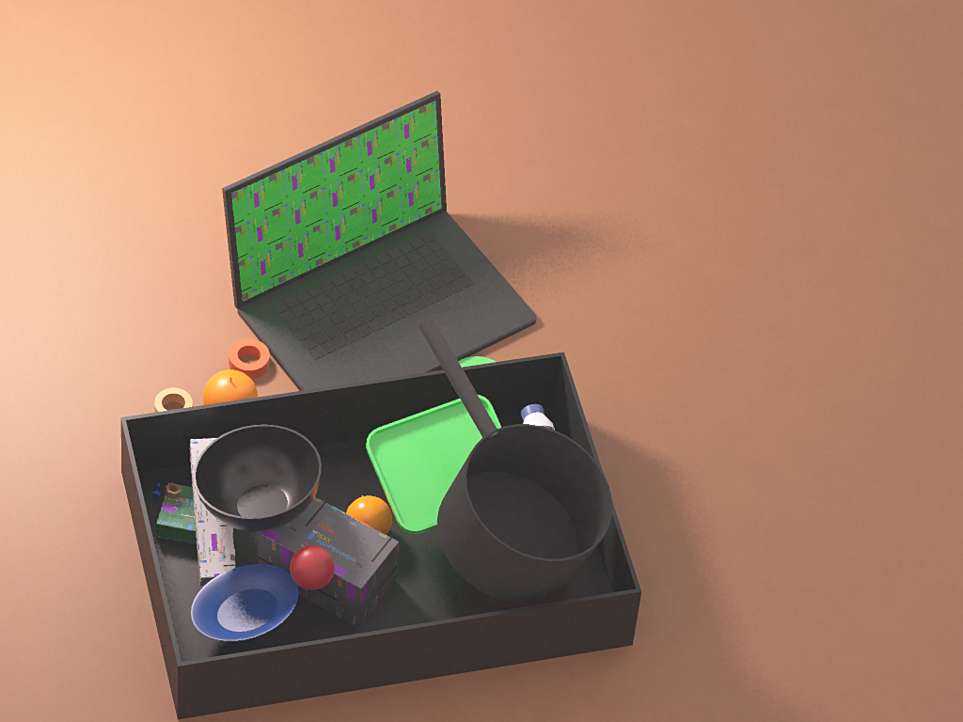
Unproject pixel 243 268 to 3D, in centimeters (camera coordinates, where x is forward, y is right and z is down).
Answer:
(524.1, -32.6, -12.7)

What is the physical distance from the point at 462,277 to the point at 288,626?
2.086 ft

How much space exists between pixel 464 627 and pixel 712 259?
0.809m

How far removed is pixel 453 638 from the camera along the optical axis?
487.3 centimetres

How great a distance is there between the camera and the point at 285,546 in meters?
4.935

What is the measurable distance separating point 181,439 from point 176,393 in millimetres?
118

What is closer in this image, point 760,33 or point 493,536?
point 493,536

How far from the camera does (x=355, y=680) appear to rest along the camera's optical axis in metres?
4.893

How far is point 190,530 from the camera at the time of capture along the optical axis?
501.4cm

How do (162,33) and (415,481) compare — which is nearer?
(415,481)

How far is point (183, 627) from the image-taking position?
495.3cm

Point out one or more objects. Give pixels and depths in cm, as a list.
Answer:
- ball (311, 567): 486.5 cm

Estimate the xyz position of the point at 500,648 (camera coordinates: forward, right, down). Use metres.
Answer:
(4.916, 0.025, 0.368)

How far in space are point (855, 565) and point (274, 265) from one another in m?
0.898

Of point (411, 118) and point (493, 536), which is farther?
point (411, 118)

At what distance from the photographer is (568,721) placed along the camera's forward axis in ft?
16.087

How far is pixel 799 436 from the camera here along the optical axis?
17.123 feet

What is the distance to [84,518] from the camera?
16.585 ft
